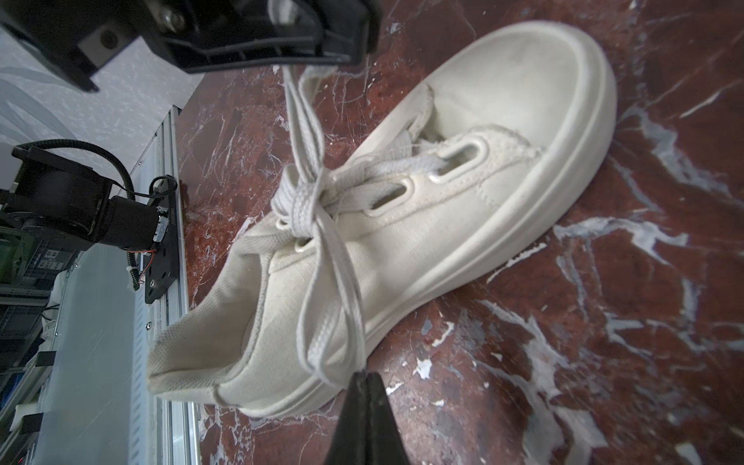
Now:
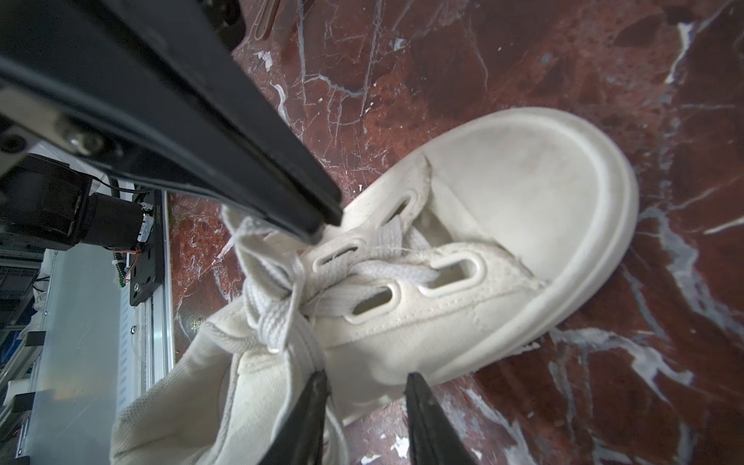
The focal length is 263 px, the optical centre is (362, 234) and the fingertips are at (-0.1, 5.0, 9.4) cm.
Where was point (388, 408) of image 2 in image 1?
[406, 336]
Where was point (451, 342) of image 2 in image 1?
[463, 221]
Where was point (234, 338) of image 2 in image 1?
[265, 236]
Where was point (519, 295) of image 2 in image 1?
[519, 165]
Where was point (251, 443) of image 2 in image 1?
[282, 336]
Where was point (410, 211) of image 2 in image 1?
[417, 124]
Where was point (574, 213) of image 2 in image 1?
[559, 85]
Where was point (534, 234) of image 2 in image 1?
[527, 109]
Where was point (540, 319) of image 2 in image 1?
[541, 187]
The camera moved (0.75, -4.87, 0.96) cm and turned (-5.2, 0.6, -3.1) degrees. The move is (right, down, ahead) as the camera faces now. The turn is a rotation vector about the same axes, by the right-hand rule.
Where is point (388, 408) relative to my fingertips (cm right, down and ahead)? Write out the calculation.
In image 1: (406, 336)
Lens distortion: small
Corrected for the turn = (406, 336) rotated by (5.2, -0.6, 3.1) degrees = (397, 311)
Shift in y = 311 - 408 = -97 px
Pixels from centre = 311 - 234 = 77 px
Depth = (focal length × move down - pixels from centre × move ahead) / shift = (263 × (-4.87) - 77 × 0.96) / (-97) = (-1280.81 - 73.92) / (-97) = -1354.73 / (-97) = 14.0 cm
Right of the camera ≈ 1.4 cm
Down from the camera ≈ 8.7 cm
Offset = (right, down, depth) - fingertips = (1.4, 8.7, 14.0) - (-0.1, 5.0, 9.4) = (1.5, 3.7, 4.6) cm
Would the fingertips close on that exact spot? no
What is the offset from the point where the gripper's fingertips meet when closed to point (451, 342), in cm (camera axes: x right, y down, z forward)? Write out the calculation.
In image 1: (463, 221)
Lens distortion: small
Corrected for the turn = (463, 221) rotated by (5.2, -0.6, 3.1) degrees = (462, 202)
Shift in y = 202 - 342 = -140 px
Pixels from centre = 202 - 234 = -32 px
Depth = (focal length × move down - pixels from centre × move ahead) / shift = (263 × (-4.87) - (-32) × 0.96) / (-140) = (-1280.81 - (-30.72)) / (-140) = -1250.09 / (-140) = 8.9 cm
Right of the camera ≈ 3.0 cm
Down from the camera ≈ 3.5 cm
Offset = (right, down, depth) - fingertips = (3.0, 3.5, 8.9) - (-0.1, 5.0, 9.4) = (3.1, -1.5, -0.5) cm
Would the fingertips close on that exact spot? maybe
